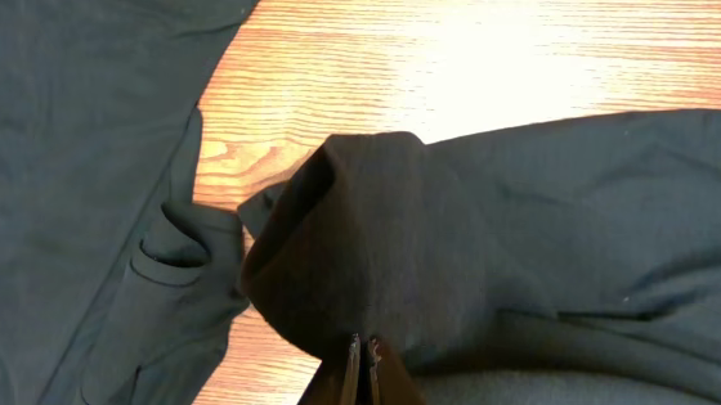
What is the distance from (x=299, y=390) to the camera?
34.0 cm

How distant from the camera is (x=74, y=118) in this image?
31.8 cm

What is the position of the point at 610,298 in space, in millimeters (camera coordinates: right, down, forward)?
(190, 73, 311)

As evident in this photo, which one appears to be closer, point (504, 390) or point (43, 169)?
point (504, 390)

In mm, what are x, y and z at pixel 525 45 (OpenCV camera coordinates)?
(128, -121, 320)

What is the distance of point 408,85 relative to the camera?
0.33 m

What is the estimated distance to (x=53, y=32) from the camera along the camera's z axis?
31.3cm

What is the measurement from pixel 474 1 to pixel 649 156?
6.88 inches

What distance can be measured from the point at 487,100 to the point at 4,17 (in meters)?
0.37

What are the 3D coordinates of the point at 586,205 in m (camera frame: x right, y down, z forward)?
(0.169, 0.002, 0.310)

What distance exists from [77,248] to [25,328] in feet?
0.24

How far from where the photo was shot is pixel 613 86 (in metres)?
0.32

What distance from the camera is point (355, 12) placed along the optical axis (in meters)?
0.32

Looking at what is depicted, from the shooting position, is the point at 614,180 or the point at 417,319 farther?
the point at 614,180

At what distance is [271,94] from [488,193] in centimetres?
18.4

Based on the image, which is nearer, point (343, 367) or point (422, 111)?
point (343, 367)

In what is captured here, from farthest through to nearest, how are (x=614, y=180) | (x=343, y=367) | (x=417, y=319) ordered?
1. (x=614, y=180)
2. (x=417, y=319)
3. (x=343, y=367)

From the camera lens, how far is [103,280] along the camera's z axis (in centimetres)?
31.9

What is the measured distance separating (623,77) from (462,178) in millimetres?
149

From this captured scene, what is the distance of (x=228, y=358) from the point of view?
341 millimetres

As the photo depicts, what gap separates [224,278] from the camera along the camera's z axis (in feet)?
1.04

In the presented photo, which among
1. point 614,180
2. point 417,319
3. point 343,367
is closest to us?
point 343,367

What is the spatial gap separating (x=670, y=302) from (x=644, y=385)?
6.4 centimetres
